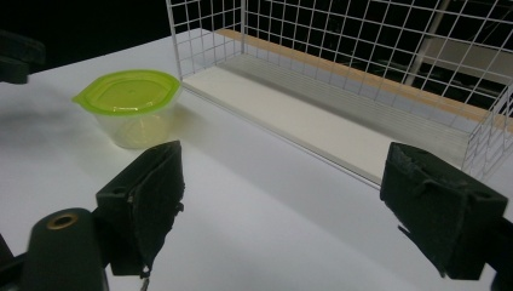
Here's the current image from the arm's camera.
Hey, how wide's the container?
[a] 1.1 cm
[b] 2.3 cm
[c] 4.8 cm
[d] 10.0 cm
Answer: d
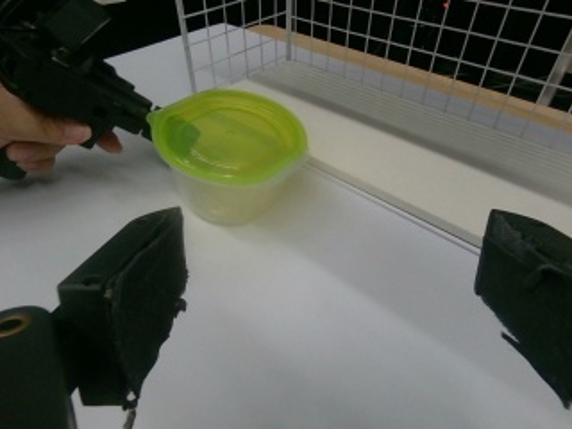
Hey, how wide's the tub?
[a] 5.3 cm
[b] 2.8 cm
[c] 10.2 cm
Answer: c
